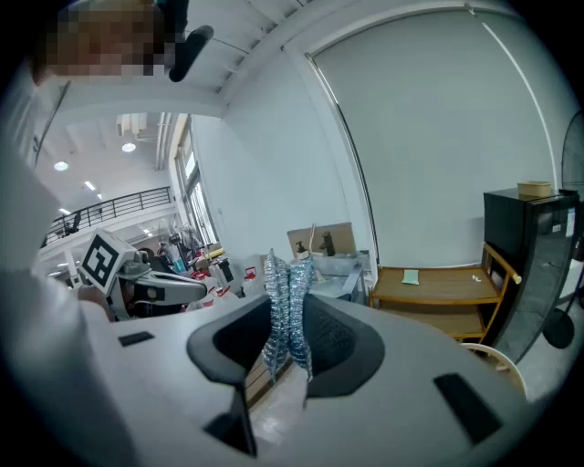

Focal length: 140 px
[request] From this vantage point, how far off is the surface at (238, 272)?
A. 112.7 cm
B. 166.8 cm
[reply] B
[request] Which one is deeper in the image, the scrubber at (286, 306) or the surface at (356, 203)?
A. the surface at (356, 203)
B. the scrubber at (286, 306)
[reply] A
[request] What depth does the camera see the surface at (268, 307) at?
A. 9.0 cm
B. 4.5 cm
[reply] A
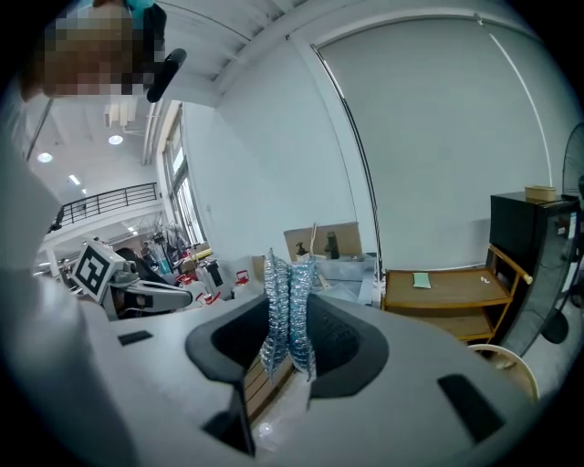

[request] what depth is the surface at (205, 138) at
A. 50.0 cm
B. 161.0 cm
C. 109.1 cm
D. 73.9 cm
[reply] B
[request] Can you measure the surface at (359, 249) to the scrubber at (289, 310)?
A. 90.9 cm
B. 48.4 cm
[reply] A
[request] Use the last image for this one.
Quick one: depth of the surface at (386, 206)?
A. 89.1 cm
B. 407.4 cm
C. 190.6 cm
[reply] A
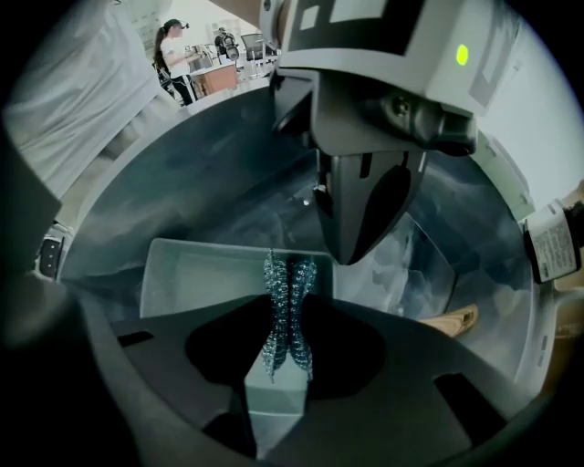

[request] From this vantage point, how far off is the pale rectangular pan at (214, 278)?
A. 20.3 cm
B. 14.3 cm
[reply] B
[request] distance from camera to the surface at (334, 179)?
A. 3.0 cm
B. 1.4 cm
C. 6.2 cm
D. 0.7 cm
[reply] C
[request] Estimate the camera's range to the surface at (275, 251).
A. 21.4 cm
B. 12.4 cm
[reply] B
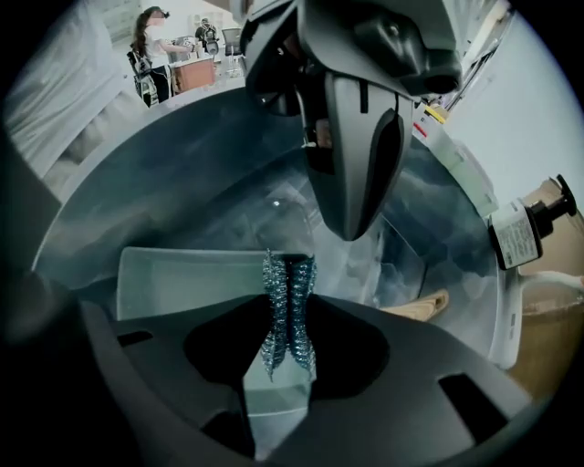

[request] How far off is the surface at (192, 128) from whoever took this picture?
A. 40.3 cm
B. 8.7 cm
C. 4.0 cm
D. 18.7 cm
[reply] B
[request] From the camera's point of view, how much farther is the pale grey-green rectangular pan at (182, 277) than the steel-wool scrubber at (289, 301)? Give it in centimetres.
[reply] 2.8 cm
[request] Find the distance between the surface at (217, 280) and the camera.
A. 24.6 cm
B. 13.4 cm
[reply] B
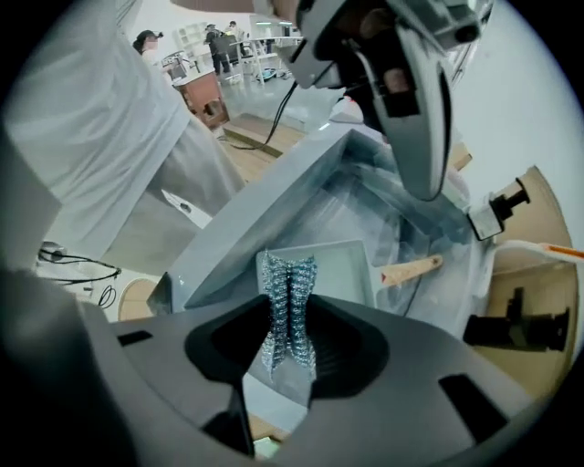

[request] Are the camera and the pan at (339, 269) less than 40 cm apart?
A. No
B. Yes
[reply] B
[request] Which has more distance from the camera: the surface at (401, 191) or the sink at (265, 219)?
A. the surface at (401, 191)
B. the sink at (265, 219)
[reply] A
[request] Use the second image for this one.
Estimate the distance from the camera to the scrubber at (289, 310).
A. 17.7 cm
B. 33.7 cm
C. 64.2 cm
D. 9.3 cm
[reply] D
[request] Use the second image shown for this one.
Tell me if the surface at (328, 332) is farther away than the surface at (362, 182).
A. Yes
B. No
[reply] B
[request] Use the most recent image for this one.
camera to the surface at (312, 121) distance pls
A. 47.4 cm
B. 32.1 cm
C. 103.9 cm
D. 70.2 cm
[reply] C
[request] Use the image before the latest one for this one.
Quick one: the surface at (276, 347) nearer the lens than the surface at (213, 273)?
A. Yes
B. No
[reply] A
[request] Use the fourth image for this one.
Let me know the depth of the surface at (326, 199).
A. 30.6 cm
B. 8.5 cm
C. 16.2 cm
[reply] B
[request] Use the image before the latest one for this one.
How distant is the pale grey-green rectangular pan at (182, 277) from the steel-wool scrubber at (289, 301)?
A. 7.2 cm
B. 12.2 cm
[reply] B
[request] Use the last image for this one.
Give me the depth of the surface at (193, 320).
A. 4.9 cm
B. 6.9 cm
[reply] A
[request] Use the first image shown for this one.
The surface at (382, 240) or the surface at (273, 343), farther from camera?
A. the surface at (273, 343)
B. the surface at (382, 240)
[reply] B
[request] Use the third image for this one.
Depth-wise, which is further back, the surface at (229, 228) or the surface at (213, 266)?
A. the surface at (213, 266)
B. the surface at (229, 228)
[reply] B
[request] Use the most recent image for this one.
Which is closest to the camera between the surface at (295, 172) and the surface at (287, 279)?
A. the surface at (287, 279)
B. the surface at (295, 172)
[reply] A
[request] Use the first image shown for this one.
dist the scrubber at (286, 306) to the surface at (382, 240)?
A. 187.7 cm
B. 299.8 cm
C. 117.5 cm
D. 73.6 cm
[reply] C
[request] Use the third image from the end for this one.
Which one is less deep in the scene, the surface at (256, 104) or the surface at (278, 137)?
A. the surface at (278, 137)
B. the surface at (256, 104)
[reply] B
